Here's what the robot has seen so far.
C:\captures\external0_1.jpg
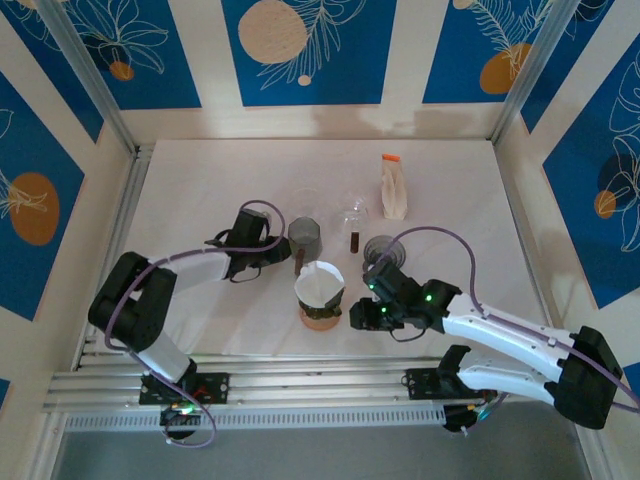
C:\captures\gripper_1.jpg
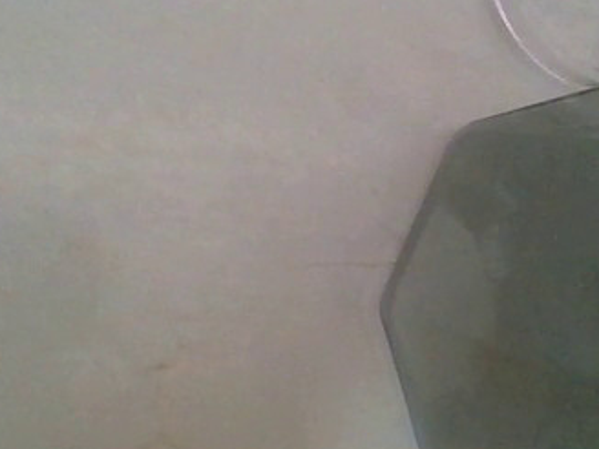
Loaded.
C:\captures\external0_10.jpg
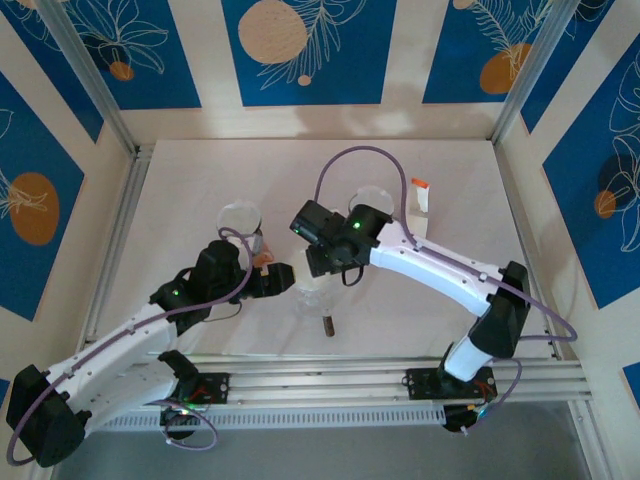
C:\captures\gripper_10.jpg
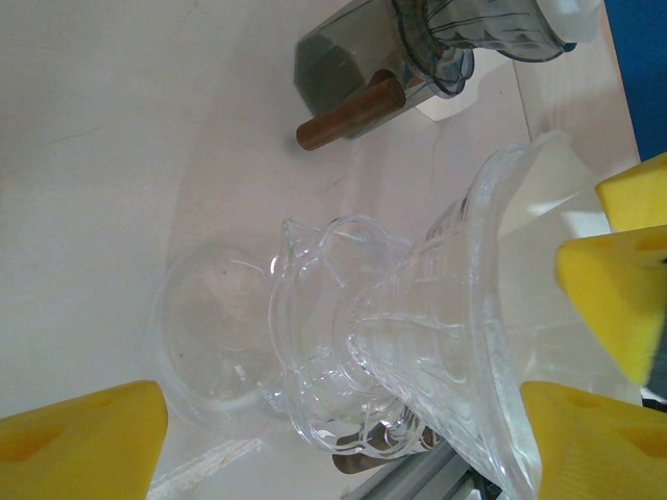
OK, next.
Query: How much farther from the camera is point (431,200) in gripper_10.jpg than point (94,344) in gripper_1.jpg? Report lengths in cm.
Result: 31.0 cm
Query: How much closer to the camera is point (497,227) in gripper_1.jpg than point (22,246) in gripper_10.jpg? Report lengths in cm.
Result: 6.5 cm
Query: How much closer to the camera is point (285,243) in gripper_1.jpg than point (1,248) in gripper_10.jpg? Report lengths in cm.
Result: 5.5 cm
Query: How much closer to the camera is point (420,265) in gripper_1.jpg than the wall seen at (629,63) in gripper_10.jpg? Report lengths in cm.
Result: 45.8 cm
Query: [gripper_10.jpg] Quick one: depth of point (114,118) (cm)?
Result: 22.1 cm
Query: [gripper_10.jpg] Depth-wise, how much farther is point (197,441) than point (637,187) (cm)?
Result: 7.0 cm
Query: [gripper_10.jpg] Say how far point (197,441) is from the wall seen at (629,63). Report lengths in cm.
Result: 72.8 cm
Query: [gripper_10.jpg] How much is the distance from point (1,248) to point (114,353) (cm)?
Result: 6.9 cm
